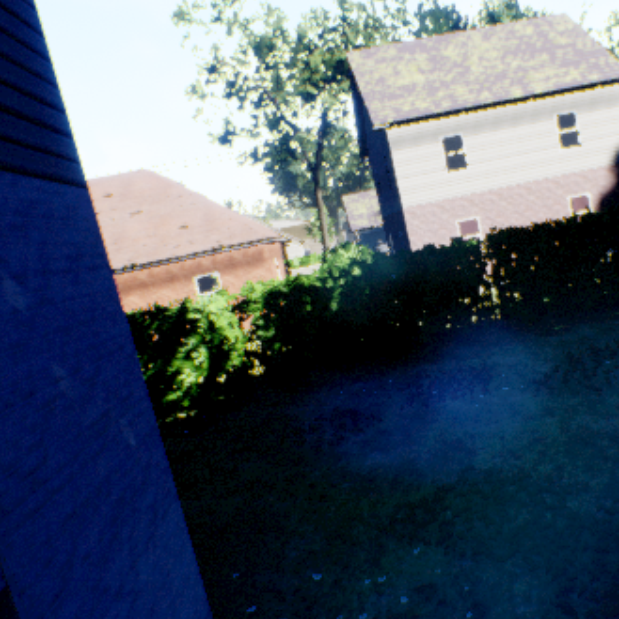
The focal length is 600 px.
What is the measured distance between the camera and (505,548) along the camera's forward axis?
485 centimetres

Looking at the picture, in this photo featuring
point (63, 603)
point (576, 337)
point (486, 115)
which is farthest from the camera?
point (486, 115)

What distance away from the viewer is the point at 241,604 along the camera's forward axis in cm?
522

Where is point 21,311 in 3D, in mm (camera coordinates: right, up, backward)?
(-1362, -14, -3231)

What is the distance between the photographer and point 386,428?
8735 millimetres

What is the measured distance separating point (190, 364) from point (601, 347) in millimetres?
7937

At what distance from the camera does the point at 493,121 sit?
958 inches

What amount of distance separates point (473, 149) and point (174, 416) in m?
17.6

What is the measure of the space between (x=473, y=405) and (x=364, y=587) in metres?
4.37

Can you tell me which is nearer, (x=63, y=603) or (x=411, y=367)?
(x=63, y=603)

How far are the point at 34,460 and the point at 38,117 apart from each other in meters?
2.12

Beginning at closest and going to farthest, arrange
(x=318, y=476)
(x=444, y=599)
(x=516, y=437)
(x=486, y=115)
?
(x=444, y=599)
(x=516, y=437)
(x=318, y=476)
(x=486, y=115)

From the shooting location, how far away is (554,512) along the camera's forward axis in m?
5.08

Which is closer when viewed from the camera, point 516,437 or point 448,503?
point 448,503

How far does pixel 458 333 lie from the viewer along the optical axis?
43.2 ft

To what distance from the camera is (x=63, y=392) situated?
3.43 metres

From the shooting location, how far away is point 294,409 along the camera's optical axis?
11.1 metres

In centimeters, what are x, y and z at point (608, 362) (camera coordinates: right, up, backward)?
(474, -84, -884)

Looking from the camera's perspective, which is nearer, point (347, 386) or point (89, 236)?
point (89, 236)

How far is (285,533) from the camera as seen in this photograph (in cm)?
631

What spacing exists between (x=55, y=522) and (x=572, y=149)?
25.8 m

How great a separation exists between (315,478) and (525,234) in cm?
746

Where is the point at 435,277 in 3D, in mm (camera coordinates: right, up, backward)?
(2770, 681, -12670)
